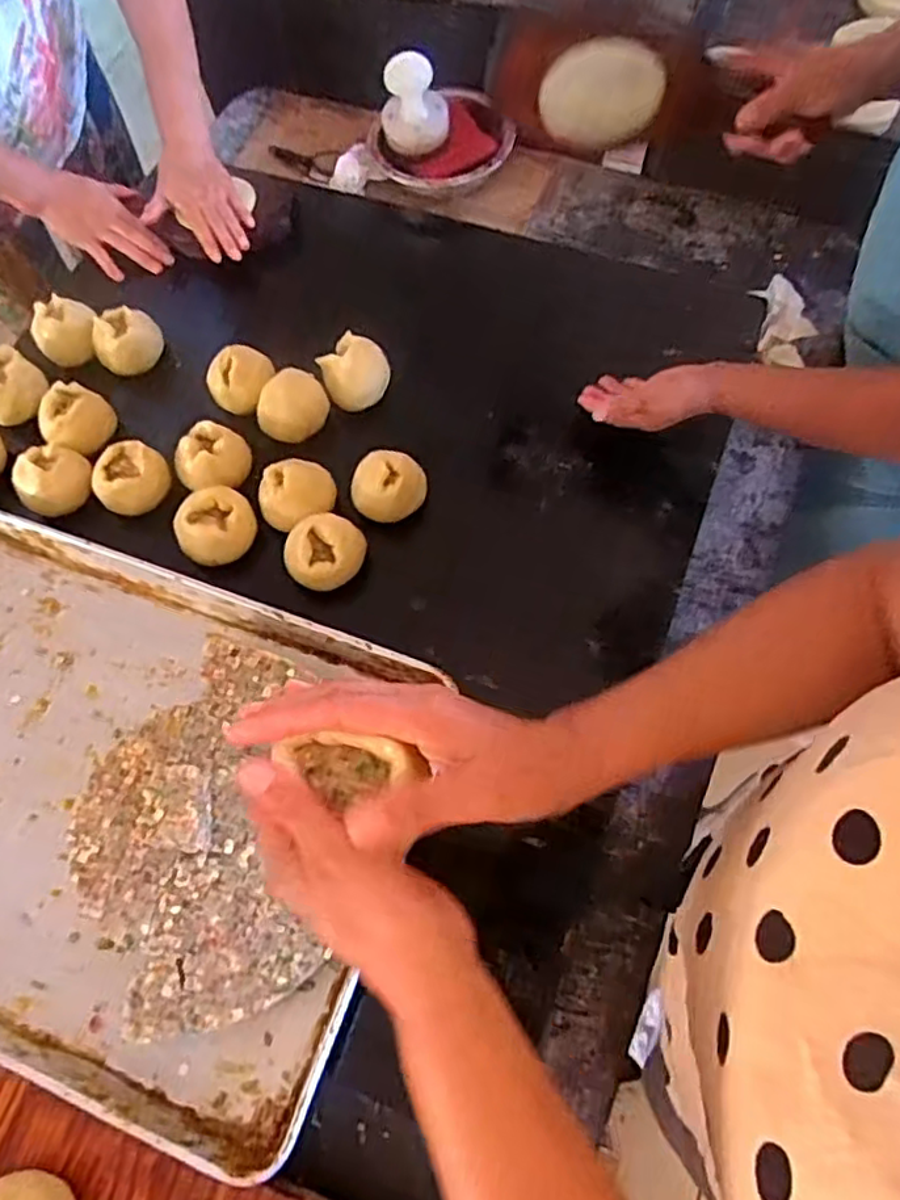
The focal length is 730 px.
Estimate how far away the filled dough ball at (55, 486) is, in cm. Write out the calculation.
Edges: (10, 480), (91, 480)
Real size ≈ 8.5 cm
Size in the image = 91 - 10 = 81 px
Distance from the camera = focal length · real size / size in the image = 730 · 8.5 / 81 = 76.6 cm
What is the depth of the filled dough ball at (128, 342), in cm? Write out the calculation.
Edges: (92, 341), (164, 341)
Real size ≈ 8.6 cm
Size in the image = 164 - 92 = 72 px
Distance from the camera = focal length · real size / size in the image = 730 · 8.6 / 72 = 87.2 cm
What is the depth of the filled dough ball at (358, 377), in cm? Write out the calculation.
Edges: (335, 344), (382, 398)
Real size ≈ 7.9 cm
Size in the image = √((382 - 335)² + (398 - 344)²) = 72 px
Distance from the camera = focal length · real size / size in the image = 730 · 7.9 / 72 = 80.1 cm
